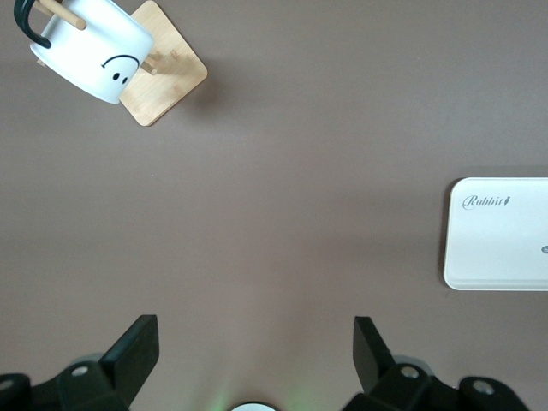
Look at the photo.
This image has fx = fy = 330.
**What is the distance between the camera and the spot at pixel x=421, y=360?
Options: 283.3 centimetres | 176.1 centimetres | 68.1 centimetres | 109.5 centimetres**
68.1 centimetres

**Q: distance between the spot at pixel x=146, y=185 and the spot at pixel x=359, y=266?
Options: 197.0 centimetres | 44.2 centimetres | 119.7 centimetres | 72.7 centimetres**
44.2 centimetres

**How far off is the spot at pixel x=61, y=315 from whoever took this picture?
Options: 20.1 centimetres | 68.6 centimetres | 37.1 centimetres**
68.6 centimetres

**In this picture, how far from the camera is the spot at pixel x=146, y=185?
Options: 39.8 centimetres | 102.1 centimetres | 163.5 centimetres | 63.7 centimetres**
63.7 centimetres

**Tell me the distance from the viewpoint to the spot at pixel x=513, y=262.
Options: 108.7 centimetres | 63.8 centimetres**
63.8 centimetres

